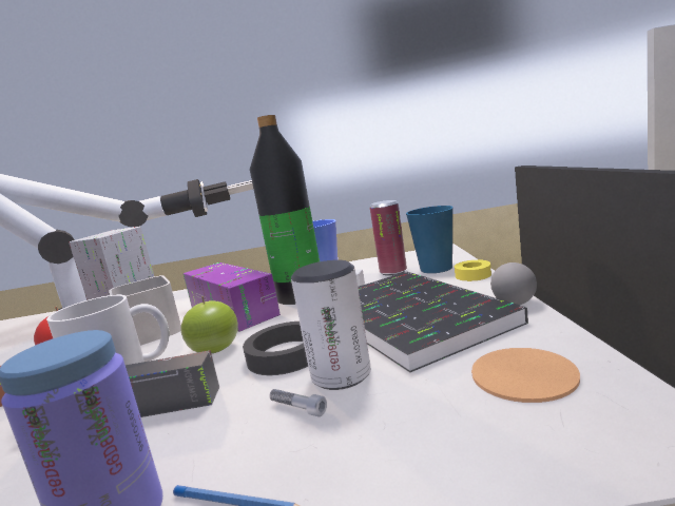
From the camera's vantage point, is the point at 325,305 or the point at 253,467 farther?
the point at 325,305

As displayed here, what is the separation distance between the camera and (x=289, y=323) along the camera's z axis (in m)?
0.577

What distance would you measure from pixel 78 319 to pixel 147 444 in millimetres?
221

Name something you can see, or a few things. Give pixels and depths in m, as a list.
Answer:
- can [388, 237]: 0.775 m
- bin [155, 298]: 0.660 m
- coaster [525, 374]: 0.401 m

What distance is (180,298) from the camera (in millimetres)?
882

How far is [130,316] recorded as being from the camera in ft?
1.692

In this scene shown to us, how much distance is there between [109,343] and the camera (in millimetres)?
287

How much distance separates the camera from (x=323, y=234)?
791mm

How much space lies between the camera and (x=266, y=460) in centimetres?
35.1

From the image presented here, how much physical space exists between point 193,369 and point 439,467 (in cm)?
25.8

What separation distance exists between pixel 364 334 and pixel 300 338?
0.496ft

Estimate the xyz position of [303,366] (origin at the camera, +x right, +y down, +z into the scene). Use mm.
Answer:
(-40, 131, 495)

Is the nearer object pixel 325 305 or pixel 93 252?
pixel 325 305

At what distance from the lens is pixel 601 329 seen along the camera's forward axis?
70.8 centimetres

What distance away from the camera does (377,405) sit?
0.400 m

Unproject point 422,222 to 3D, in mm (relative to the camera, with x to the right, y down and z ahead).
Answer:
(146, -52, 738)

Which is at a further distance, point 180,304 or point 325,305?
point 180,304

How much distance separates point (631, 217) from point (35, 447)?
69.6 cm
